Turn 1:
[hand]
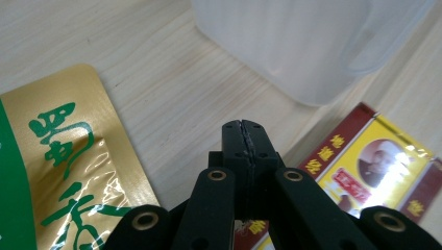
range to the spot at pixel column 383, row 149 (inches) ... 4.9
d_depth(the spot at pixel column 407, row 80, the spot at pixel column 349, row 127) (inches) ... 1.8
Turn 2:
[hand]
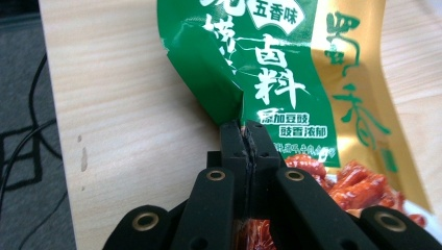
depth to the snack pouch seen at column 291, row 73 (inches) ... 4.9
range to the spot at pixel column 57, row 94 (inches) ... 5.4
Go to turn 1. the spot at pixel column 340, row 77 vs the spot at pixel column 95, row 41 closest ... spot at pixel column 340, row 77
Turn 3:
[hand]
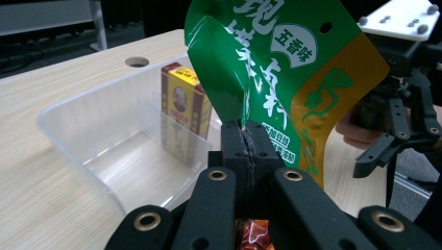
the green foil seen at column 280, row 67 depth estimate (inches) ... 5.8
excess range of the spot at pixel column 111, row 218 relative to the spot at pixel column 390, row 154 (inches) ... 2.2
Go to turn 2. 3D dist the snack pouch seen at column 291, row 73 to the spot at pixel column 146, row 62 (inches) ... 3.6
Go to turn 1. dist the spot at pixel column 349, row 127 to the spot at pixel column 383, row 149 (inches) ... 0.8
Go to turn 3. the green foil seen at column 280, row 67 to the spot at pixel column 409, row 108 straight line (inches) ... 6.3
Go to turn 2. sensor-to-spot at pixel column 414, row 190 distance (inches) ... 5.2
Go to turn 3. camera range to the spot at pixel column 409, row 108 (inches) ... 8.5
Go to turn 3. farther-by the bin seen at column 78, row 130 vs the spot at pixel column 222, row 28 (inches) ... 5.0
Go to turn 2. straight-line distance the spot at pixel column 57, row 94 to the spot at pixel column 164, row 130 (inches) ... 2.8
